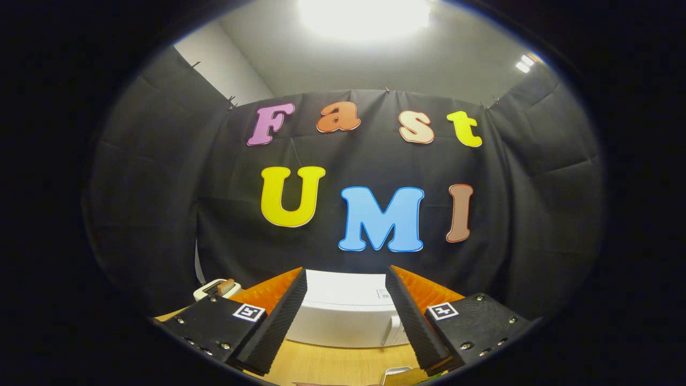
estimated 3D distance, the surface at (334,108) to the white microwave located at (343,314) (cm): 101.6
camera range to the surface at (230,180) (cm): 75.5
the white microwave located at (343,314) observed depth (cm): 35.1
